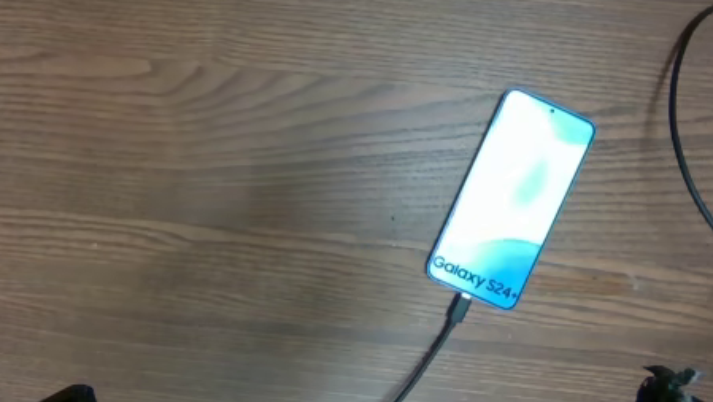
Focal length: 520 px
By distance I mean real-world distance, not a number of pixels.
1. What is the direct line distance between the point at (612, 19) and the point at (38, 221)?
Approximately 47.0 centimeters
2. Would the point at (358, 112) be more than 90 centimeters from the camera in this shot?
No
3. What depth would a depth sensor at the camera report for the point at (647, 121)?
Approximately 40.4 centimeters
